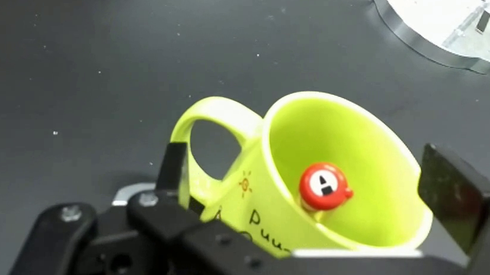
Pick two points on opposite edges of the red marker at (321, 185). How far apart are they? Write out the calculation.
True size ~ 1.7 cm
Edge pixels: (311, 165), (333, 208)
Size in pixels = sqrt((333 - 311)**2 + (208 - 165)**2) = 48 px
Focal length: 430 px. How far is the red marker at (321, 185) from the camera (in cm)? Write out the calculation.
Depth = focal length * true size / size in pixels = 430 * 1.7 / 48 = 15.2 cm
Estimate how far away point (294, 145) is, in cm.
23.8
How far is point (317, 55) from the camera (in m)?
0.42
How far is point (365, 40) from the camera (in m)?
0.48
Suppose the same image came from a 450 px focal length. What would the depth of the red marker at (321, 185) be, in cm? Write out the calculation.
Depth = focal length * true size / size in pixels = 450 * 1.7 / 48 = 15.9 cm
